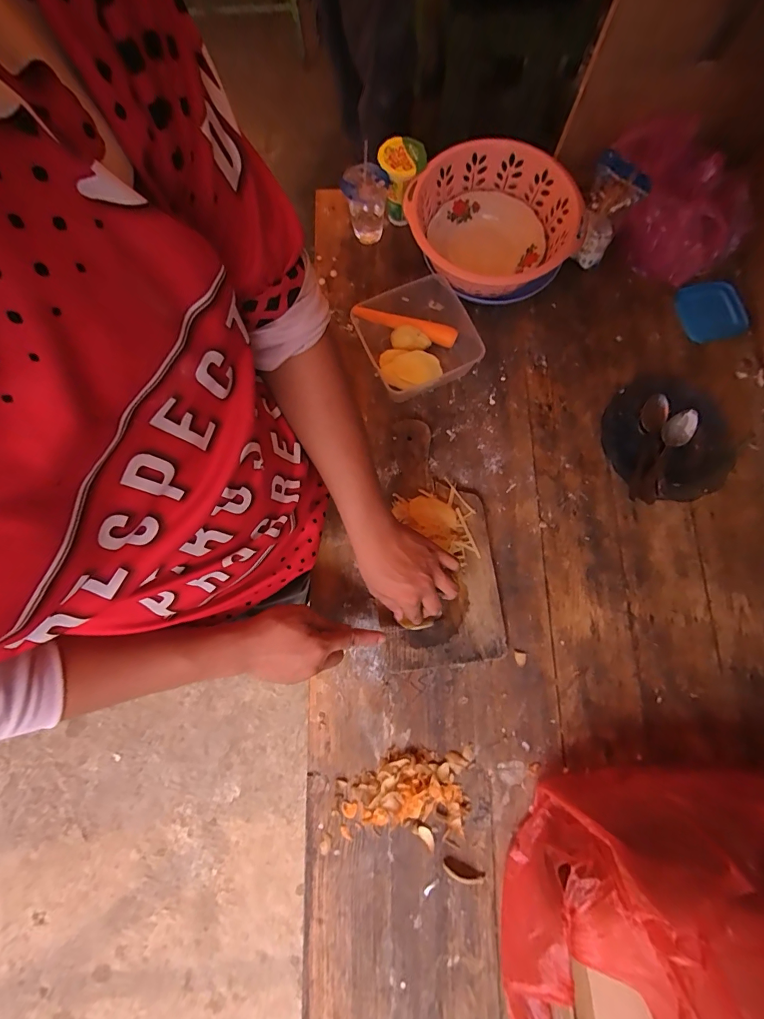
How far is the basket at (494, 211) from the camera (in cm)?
61.6
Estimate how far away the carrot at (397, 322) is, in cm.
60.3
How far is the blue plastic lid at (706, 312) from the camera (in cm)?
62.8
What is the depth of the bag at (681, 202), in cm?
61.2
